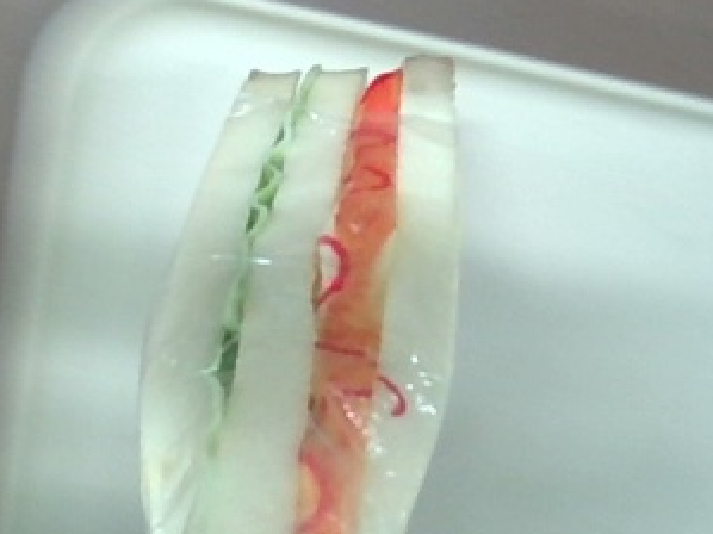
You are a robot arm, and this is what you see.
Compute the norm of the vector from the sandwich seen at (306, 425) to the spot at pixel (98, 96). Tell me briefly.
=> Roughly 0.148 m in a straight line.
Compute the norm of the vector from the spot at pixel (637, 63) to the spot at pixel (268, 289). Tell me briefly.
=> Roughly 0.158 m in a straight line.
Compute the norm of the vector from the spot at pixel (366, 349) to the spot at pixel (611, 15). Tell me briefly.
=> Roughly 0.159 m in a straight line.
